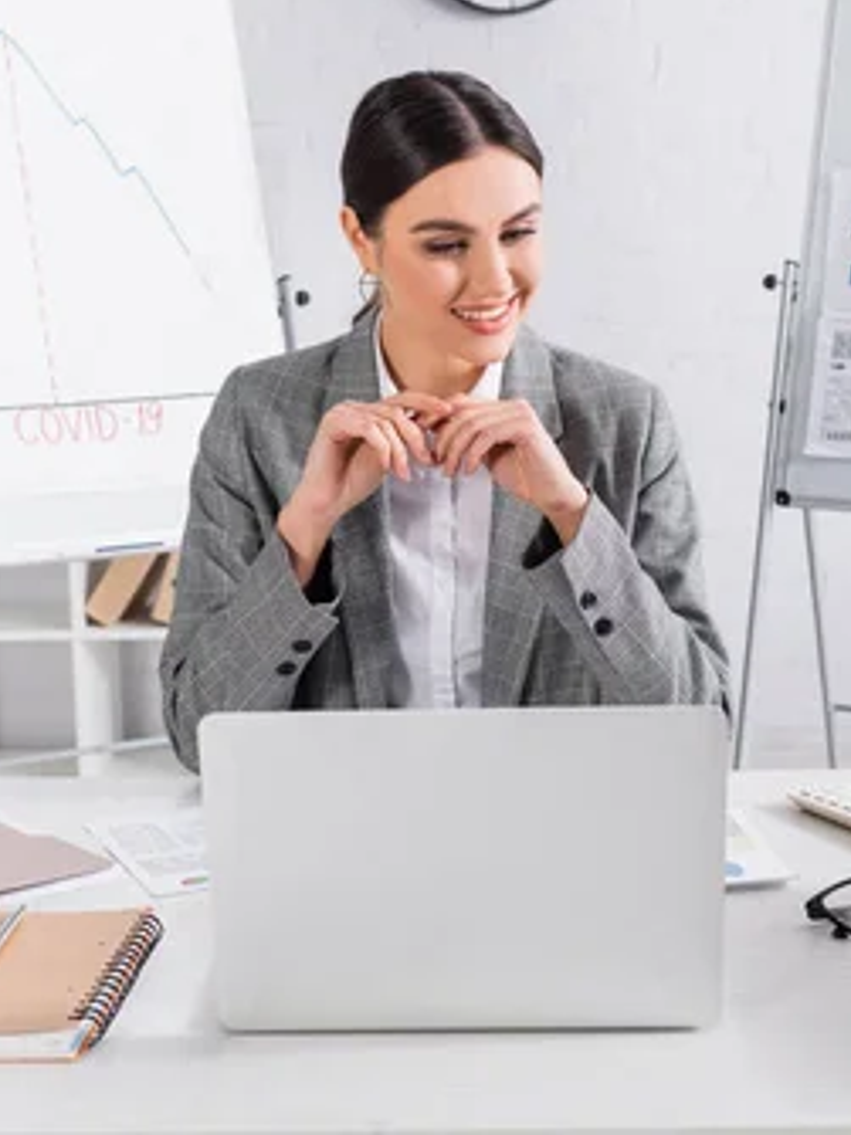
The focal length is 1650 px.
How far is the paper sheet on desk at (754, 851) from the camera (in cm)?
107.1
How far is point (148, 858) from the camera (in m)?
1.121
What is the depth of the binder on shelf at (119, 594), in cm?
312.7
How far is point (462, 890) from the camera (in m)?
0.818
